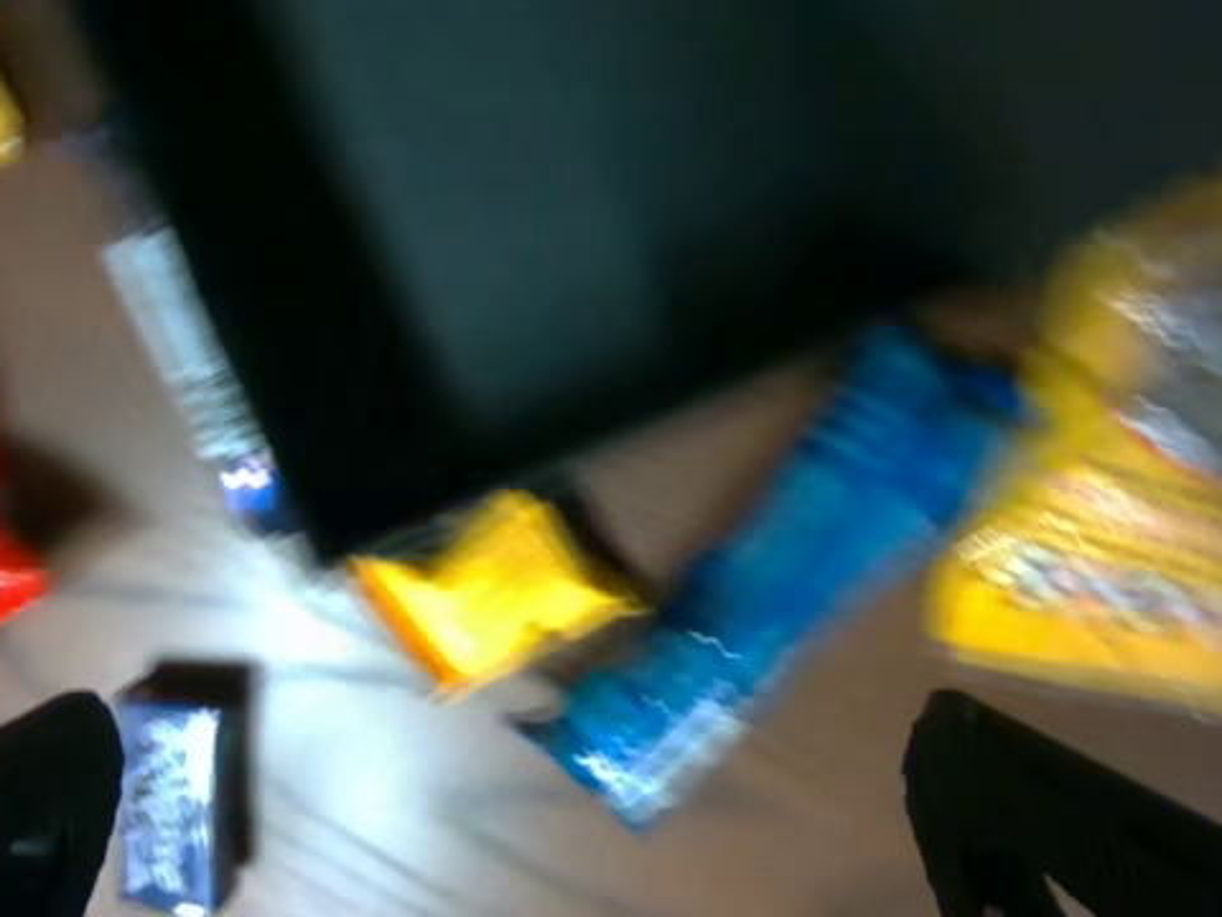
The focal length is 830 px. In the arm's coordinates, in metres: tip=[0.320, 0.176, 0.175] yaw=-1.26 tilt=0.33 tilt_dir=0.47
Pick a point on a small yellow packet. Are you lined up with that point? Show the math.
Small yellow packet: pixel (505, 599)
Where the gripper would land: (532, 513)
Gap right in the picture ≈ -0.008 m
Gap up in the picture ≈ -0.027 m
Picture right, in the arm's axes = (cos(yaw), sin(yaw)) = (cos(-1.26), sin(-1.26)) = (0.306, -0.952)
Picture up, in the arm's axes = (-sin(yaw), cos(yaw)) = (0.952, 0.306)
Move = gap right * picture right + gap up * picture up = -0.008 * (0.306, -0.952) + (-0.027) * (0.952, 0.306) = (-0.028, -0.001) m
New position = tip + move = (0.320, 0.176) + (-0.028, -0.001) = (0.292, 0.175) m
Distance to move = sqrt((-0.028)^2 + (-0.001)^2) = 0.028 m
Lined up (within 0.02 m)? 0.028 >= 0.02, so no
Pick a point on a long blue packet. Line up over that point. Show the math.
Long blue packet: pixel (869, 492)
Where the gripper would land: (532, 513)
Gap right in the picture ≈ 0.097 m
Gap up in the picture ≈ 0.010 m
Picture right, in the arm's axes = (cos(yaw), sin(yaw)) = (cos(-1.26), sin(-1.26)) = (0.306, -0.952)
Picture up, in the arm's axes = (-sin(yaw), cos(yaw)) = (0.952, 0.306)
Move = gap right * picture right + gap up * picture up = 0.097 * (0.306, -0.952) + 0.010 * (0.952, 0.306) = (0.039, -0.089) m
New position = tip + move = (0.320, 0.176) + (0.039, -0.089) = (0.359, 0.087) m
Distance to move = sqrt(0.039^2 + (-0.089)^2) = 0.097 m
Already lined up (within 0.02 m)? 0.097 >= 0.02, so no
